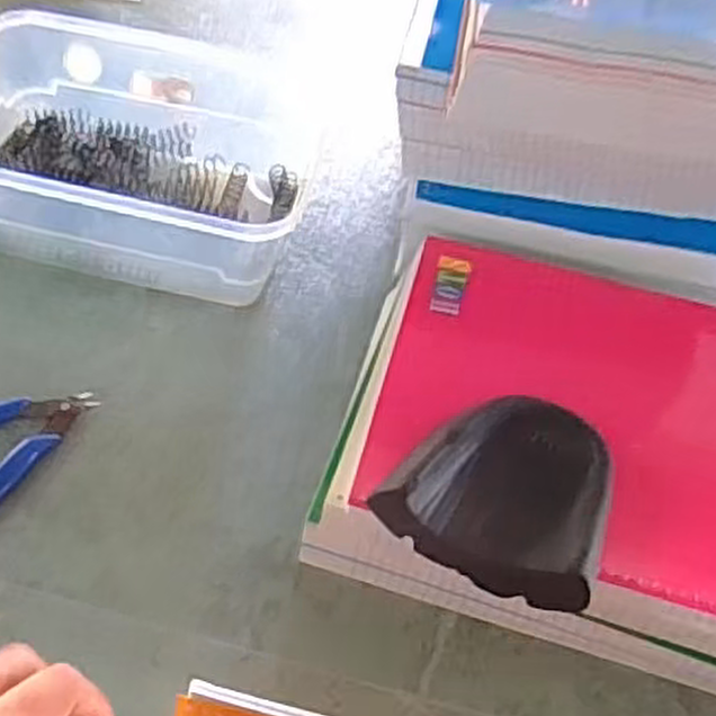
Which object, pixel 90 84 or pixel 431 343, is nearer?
pixel 431 343

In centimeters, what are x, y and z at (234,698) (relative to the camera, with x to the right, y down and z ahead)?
(-5.0, 14.1, 34.4)

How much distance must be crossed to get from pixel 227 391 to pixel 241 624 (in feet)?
0.493

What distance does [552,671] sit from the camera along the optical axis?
42.7 cm

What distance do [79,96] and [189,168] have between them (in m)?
0.100

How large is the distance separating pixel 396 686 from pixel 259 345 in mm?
226

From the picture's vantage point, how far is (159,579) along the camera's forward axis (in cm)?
42.2

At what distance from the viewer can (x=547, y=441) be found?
0.424 metres

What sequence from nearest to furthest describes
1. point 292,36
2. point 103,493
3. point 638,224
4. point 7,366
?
point 103,493 → point 7,366 → point 638,224 → point 292,36

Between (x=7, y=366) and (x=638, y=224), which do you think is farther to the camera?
(x=638, y=224)

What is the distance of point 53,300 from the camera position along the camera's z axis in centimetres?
54.0

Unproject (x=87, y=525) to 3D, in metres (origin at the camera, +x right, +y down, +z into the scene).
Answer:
(-0.140, 0.085, 0.432)

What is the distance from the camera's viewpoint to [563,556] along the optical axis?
1.248 feet

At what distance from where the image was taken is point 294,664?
1.330 ft

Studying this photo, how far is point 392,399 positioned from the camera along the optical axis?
1.554 ft

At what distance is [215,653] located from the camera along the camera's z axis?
401 millimetres

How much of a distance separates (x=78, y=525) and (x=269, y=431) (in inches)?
4.86

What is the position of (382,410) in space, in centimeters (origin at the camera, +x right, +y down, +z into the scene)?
(1.1, 2.9, 46.7)

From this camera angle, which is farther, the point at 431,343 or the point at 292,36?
the point at 292,36

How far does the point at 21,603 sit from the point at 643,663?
0.304 meters

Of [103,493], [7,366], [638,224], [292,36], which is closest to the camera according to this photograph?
[103,493]

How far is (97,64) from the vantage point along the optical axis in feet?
2.020

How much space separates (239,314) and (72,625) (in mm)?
231
